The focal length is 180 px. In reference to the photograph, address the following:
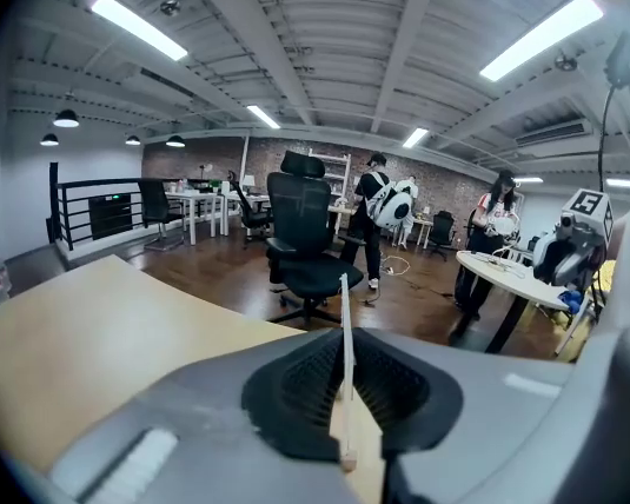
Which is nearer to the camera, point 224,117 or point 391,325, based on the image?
point 391,325

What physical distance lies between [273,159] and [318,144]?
45.64 inches

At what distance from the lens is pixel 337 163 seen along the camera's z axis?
150.54 inches

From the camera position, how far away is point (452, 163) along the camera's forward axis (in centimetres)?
324.0

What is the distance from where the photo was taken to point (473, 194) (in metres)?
3.336

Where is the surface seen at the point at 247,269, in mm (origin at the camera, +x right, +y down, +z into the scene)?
(-786, 204, 2059)

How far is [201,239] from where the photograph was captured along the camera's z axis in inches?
106.51

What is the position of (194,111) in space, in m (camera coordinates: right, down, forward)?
(-2.835, -3.068, 3.008)

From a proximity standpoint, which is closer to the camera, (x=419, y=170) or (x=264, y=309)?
(x=264, y=309)

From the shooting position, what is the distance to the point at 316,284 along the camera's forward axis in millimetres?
960

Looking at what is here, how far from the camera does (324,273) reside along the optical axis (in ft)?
3.562

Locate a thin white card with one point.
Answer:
(345, 332)

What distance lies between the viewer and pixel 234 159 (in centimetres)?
401.6

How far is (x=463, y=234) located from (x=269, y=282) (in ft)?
15.438

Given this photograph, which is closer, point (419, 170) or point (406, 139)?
point (406, 139)

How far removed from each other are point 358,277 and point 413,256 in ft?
8.775

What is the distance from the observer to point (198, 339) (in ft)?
0.903

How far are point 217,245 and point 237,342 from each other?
265.9 centimetres
